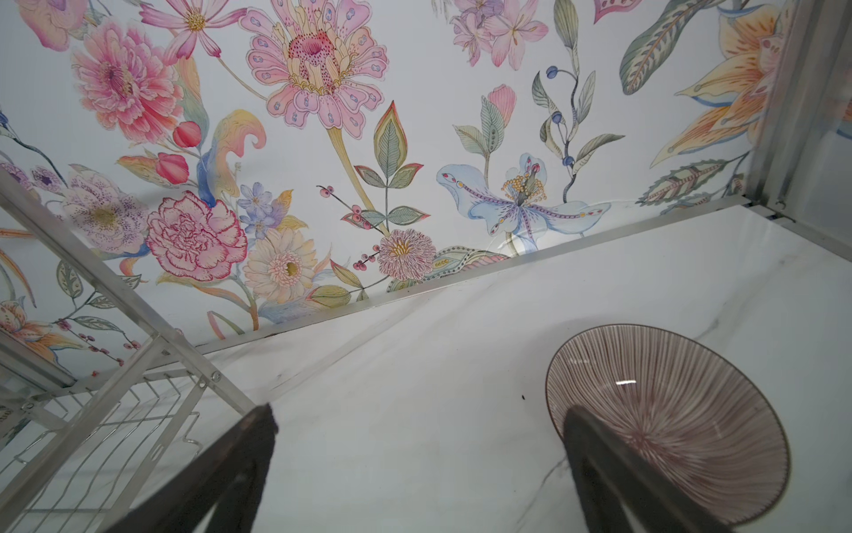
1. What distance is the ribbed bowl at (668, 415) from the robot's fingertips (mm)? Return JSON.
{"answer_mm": 221}
